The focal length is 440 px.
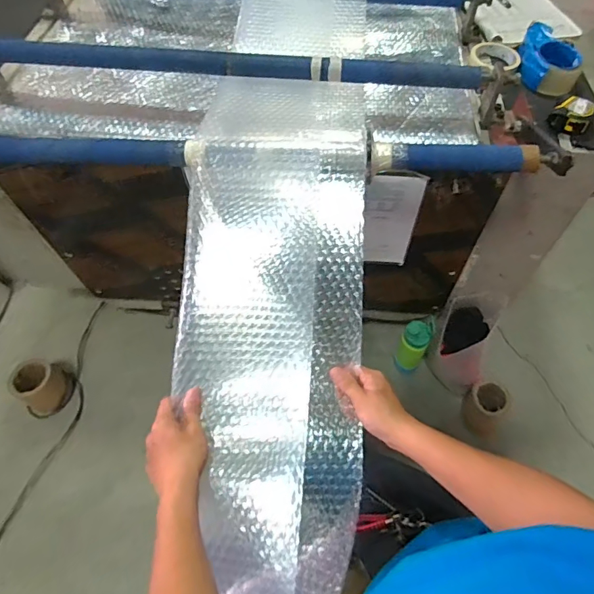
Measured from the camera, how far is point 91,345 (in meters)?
1.39

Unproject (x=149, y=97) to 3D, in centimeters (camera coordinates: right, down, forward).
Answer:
(-26.0, -35.9, 77.3)

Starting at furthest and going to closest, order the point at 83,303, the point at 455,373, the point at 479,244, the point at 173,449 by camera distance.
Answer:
the point at 83,303 > the point at 455,373 > the point at 479,244 > the point at 173,449

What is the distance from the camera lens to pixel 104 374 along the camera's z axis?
139.6cm

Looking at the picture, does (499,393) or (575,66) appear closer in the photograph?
(575,66)

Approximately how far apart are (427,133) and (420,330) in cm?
56.3

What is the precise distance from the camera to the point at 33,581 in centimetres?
117.9

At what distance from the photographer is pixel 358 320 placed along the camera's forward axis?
1.857ft

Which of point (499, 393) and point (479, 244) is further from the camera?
point (499, 393)

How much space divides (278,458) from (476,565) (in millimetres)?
266

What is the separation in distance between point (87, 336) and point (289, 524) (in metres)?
1.07

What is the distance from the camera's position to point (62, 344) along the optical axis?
4.391ft

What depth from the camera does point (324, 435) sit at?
0.56 meters

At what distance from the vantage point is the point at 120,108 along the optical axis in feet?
2.50

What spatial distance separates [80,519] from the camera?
4.199ft

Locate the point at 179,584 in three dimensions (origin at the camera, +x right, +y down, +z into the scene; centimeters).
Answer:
(-9.8, 24.3, 43.3)

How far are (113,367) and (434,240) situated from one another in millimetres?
1019

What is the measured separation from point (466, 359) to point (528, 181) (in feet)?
1.82

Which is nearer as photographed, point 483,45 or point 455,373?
point 483,45

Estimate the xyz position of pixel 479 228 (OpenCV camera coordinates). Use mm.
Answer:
(382, -145, 875)

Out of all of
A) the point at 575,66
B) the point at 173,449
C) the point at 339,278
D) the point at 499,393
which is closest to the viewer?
the point at 173,449

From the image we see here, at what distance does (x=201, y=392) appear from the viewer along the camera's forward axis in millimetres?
583

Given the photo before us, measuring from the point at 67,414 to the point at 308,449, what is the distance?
1008mm
